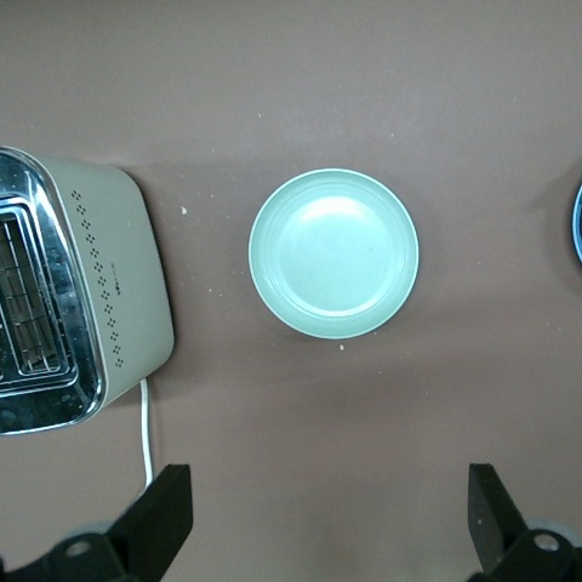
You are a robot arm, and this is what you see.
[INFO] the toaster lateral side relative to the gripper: left
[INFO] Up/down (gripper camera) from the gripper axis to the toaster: up
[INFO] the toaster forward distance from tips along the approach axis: 23.5 centimeters
